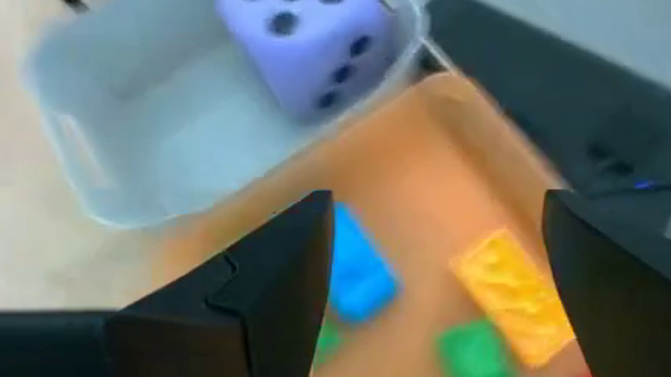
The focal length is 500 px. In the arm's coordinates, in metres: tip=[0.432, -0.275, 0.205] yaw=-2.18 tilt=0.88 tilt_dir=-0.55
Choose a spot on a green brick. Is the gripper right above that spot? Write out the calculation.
Green brick: at (471, 348)
Spot straight below the gripper: (431, 330)
Offset right in the image ≈ 0.019 m
Offset up in the image ≈ -0.012 m
Image right, in the arm's axes = (cos(yaw), sin(yaw)) = (cos(-2.18), sin(-2.18)) = (-0.572, -0.820)
Image up, in the arm's axes = (-sin(yaw), cos(yaw)) = (0.820, -0.572)
Move = offset right · image right + offset up · image up = 0.019 · (-0.572, -0.820) + (-0.012) · (0.820, -0.572) = (-0.021, -0.009) m
Goal = tip + move = (0.432, -0.275) + (-0.021, -0.009) = (0.411, -0.284) m
Length of the move = √((-0.021)² + (-0.009)²) = 0.023 m
Lined up (within 0.02 m)? 0.023 ≥ 0.02, so no
